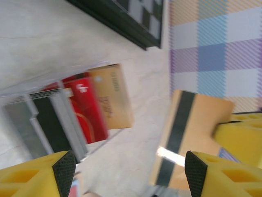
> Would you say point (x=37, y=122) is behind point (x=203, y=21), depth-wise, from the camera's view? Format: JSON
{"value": false}
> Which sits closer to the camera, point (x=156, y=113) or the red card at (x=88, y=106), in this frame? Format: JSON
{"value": "red card at (x=88, y=106)"}
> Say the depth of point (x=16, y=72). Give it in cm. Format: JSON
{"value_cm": 17.6}
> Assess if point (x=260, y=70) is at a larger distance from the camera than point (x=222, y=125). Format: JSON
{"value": true}
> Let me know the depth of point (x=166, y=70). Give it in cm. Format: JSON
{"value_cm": 53.4}
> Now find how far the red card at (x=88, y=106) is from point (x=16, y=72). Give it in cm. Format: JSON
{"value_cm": 8.7}
